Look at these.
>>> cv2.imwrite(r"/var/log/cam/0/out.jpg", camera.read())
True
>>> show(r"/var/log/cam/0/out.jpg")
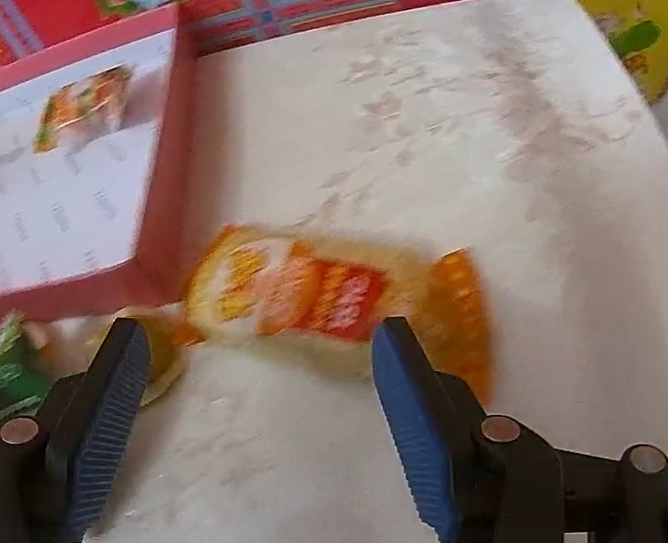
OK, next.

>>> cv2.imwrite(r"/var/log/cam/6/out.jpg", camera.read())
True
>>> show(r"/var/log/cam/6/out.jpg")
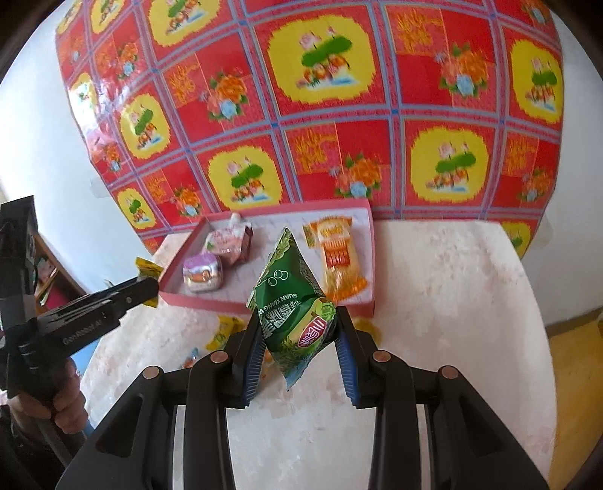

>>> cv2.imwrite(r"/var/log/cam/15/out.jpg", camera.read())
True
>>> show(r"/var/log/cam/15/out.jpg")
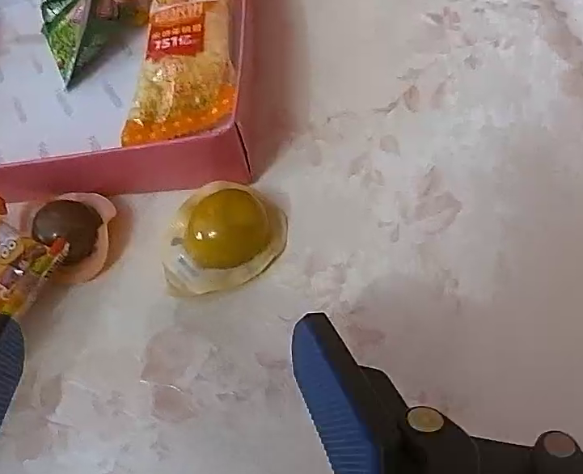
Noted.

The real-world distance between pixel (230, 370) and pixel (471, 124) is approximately 125 mm.
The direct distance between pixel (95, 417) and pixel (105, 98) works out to 142 mm.
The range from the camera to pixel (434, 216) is 166 mm.
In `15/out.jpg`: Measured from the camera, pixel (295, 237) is 169 mm away.
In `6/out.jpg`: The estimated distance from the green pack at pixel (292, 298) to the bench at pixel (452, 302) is 187 mm.
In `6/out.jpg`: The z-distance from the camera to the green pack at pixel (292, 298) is 104 mm.
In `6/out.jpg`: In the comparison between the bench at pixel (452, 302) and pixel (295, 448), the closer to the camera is pixel (295, 448).
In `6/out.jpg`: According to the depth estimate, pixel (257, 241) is 340 mm from the camera.
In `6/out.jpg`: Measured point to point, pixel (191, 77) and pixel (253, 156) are 149 mm apart.
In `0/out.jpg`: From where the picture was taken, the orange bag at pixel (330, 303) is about 153 mm away.
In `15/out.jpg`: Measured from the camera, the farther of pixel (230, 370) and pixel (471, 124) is pixel (471, 124).
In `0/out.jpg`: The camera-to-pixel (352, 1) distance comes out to 258 mm.
